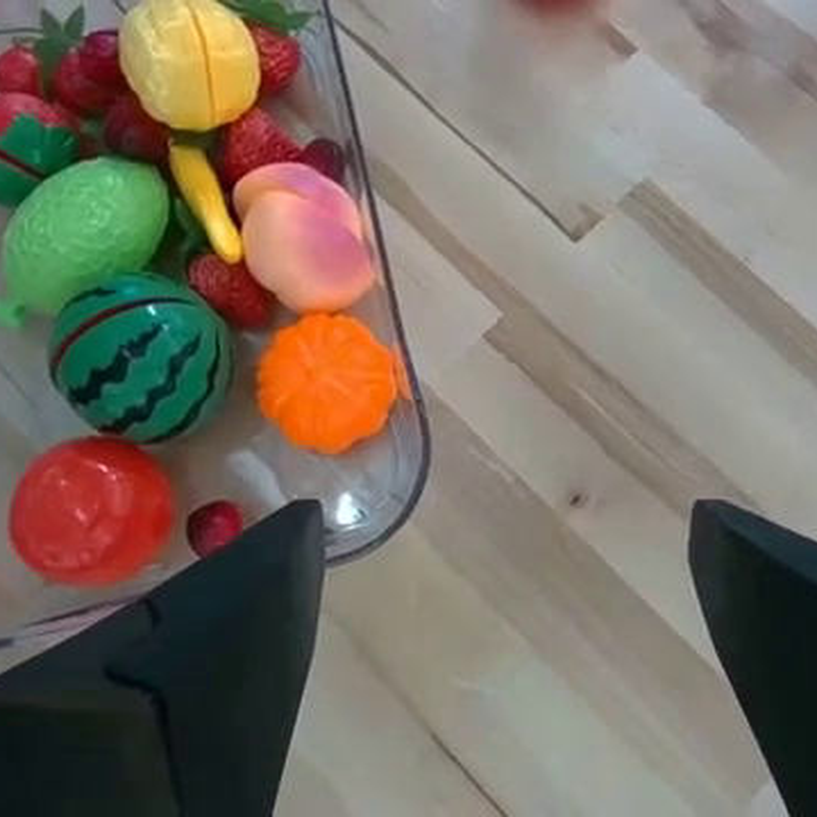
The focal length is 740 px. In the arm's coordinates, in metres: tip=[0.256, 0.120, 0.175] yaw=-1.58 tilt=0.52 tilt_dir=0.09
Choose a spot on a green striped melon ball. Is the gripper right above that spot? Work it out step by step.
Green striped melon ball: pixel (139, 350)
Spot straight below the gripper: (512, 524)
Offset right in the image ~ -0.123 m
Offset up in the image ~ 0.057 m
Image right, in the arm's axes = (cos(yaw), sin(yaw)) = (cos(-1.58), sin(-1.58)) = (-0.009, -1.000)
Image up, in the arm's axes = (-sin(yaw), cos(yaw)) = (1.000, -0.009)
Move = offset right * image right + offset up * image up = -0.123 * (-0.009, -1.000) + 0.057 * (1.000, -0.009) = (0.058, 0.122) m
Goal = tip + move = (0.256, 0.120) + (0.058, 0.122) = (0.314, 0.242) m
Length of the move = sqrt(0.058**2 + 0.122**2) = 0.135 m
Lined up (within 0.02 m)? 0.135 >= 0.02, so no
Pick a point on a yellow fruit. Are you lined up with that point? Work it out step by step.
Yellow fruit: pixel (184, 44)
Spot straight below the gripper: (512, 524)
Offset right in the image ~ -0.113 m
Offset up in the image ~ 0.164 m
Image right, in the arm's axes = (cos(yaw), sin(yaw)) = (cos(-1.58), sin(-1.58)) = (-0.009, -1.000)
Image up, in the arm's axes = (-sin(yaw), cos(yaw)) = (1.000, -0.009)
Move = offset right * image right + offset up * image up = -0.113 * (-0.009, -1.000) + 0.164 * (1.000, -0.009) = (0.165, 0.112) m
Goal = tip + move = (0.256, 0.120) + (0.165, 0.112) = (0.421, 0.232) m
Length of the move = sqrt(0.165**2 + 0.112**2) = 0.199 m
Lined up (within 0.02 m)? 0.199 >= 0.02, so no
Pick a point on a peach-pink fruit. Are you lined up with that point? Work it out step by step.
Peach-pink fruit: pixel (307, 257)
Spot straight below the gripper: (512, 524)
Offset right in the image ~ -0.076 m
Offset up in the image ~ 0.097 m
Image right, in the arm's axes = (cos(yaw), sin(yaw)) = (cos(-1.58), sin(-1.58)) = (-0.009, -1.000)
Image up, in the arm's axes = (-sin(yaw), cos(yaw)) = (1.000, -0.009)
Move = offset right * image right + offset up * image up = -0.076 * (-0.009, -1.000) + 0.097 * (1.000, -0.009) = (0.098, 0.075) m
Goal = tip + move = (0.256, 0.120) + (0.098, 0.075) = (0.354, 0.195) m
Length of the move = sqrt(0.098**2 + 0.075**2) = 0.123 m
Lined up (within 0.02 m)? 0.123 >= 0.02, so no
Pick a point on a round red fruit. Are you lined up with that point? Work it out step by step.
Round red fruit: pixel (14, 69)
Spot straight below the gripper: (512, 524)
Offset right in the image ~ -0.206 m
Offset up in the image ~ 0.186 m
Image right, in the arm's axes = (cos(yaw), sin(yaw)) = (cos(-1.58), sin(-1.58)) = (-0.009, -1.000)
Image up, in the arm's axes = (-sin(yaw), cos(yaw)) = (1.000, -0.009)
Move = offset right * image right + offset up * image up = -0.206 * (-0.009, -1.000) + 0.186 * (1.000, -0.009) = (0.188, 0.204) m
Goal = tip + move = (0.256, 0.120) + (0.188, 0.204) = (0.444, 0.324) m
Length of the move = sqrt(0.188**2 + 0.204**2) = 0.277 m
Lined up (within 0.02 m)? 0.277 >= 0.02, so no
